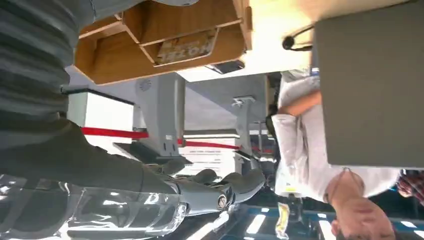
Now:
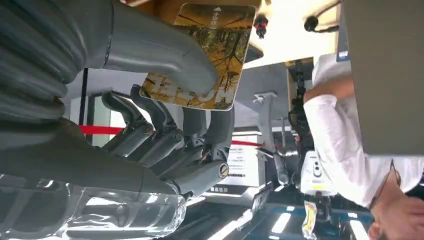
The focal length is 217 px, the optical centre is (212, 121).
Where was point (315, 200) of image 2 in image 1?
[288, 202]
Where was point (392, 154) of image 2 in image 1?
[350, 164]
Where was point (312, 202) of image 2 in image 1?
[285, 203]
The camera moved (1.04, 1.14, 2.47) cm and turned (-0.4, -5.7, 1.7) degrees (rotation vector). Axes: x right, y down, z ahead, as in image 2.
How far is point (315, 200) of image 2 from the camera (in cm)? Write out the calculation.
Match in image 1: (288, 202)
Lens distortion: small
Corrected for the turn = (288, 202) rotated by (0.4, 5.7, -1.7) degrees = (315, 201)
Disparity in y = 201 - 200 = 1 px, too small to triangulate
Depth ~ 181.3 cm
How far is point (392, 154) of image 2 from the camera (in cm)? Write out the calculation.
Match in image 1: (350, 164)
Lens distortion: small
Corrected for the turn = (350, 164) rotated by (0.4, 5.7, -1.7) degrees = (384, 161)
Disparity in x = 384 - 392 = -8 px, too small to triangulate
Depth ~ 19.8 cm
